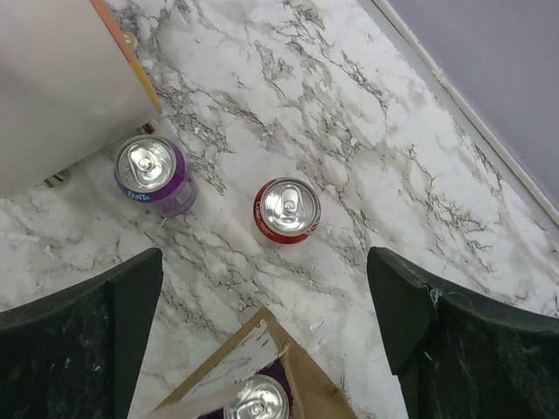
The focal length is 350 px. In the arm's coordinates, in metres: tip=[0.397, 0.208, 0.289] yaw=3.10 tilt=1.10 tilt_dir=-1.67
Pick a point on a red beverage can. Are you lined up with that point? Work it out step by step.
Red beverage can: at (286, 209)
Going straight down, the gripper lands at: (246, 274)
Error right in the picture ≈ 0.032 m
Error up in the picture ≈ 0.054 m
Picture right, in the arm's axes = (cos(yaw), sin(yaw)) = (cos(3.10), sin(3.10)) = (-0.999, 0.042)
Picture up, in the arm's axes = (-sin(yaw), cos(yaw)) = (-0.042, -0.999)
Move = error right * picture right + error up * picture up = 0.032 * (-0.999, 0.042) + 0.054 * (-0.042, -0.999) = (-0.034, -0.053) m
Goal = tip + move = (0.397, 0.208) + (-0.034, -0.053) = (0.363, 0.155) m
Distance to move = sqrt((-0.034)^2 + (-0.053)^2) = 0.063 m
Lined up (within 0.02 m)? 0.063 >= 0.02, so no
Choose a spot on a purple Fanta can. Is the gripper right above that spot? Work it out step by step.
Purple Fanta can: at (152, 170)
Going straight down, the gripper lands at: (246, 274)
Error right in the picture ≈ -0.089 m
Error up in the picture ≈ 0.088 m
Picture right, in the arm's axes = (cos(yaw), sin(yaw)) = (cos(3.10), sin(3.10)) = (-0.999, 0.042)
Picture up, in the arm's axes = (-sin(yaw), cos(yaw)) = (-0.042, -0.999)
Move = error right * picture right + error up * picture up = -0.089 * (-0.999, 0.042) + 0.088 * (-0.042, -0.999) = (0.085, -0.092) m
Goal = tip + move = (0.397, 0.208) + (0.085, -0.092) = (0.482, 0.116) m
Distance to move = sqrt(0.085^2 + (-0.092)^2) = 0.125 m
Lined up (within 0.02 m)? 0.125 >= 0.02, so no
